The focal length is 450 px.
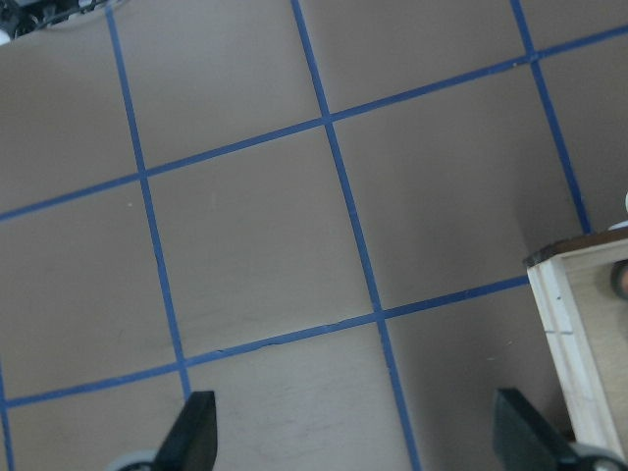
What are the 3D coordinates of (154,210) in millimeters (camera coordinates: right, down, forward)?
(-204, -30, 565)

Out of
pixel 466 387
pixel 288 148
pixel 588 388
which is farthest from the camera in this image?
pixel 288 148

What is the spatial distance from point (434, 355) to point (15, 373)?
1.692ft

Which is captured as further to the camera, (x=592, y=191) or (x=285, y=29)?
(x=285, y=29)

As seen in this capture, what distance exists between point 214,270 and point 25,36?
0.422 m

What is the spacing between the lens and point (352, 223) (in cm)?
52.9

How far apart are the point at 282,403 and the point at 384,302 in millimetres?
165

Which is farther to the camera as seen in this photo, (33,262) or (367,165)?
(33,262)

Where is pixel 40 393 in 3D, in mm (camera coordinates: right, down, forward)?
(-345, 198, 561)

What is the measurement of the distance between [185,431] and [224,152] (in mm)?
479

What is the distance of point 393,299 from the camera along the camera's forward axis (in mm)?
514

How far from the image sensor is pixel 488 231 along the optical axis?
0.508 meters

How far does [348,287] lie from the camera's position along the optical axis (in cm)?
52.3

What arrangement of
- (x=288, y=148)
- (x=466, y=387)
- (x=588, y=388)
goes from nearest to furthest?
(x=588, y=388) < (x=466, y=387) < (x=288, y=148)

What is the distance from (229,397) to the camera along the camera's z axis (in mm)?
529

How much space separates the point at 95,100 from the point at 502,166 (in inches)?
20.27

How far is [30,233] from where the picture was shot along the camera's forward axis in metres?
0.585

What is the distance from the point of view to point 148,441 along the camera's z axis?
0.537m

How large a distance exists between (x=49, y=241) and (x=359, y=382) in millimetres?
427

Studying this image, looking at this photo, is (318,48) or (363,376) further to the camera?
(318,48)

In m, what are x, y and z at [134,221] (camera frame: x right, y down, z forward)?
(-0.229, -0.017, 0.567)

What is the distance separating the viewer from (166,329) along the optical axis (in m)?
0.547

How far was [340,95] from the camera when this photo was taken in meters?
0.546
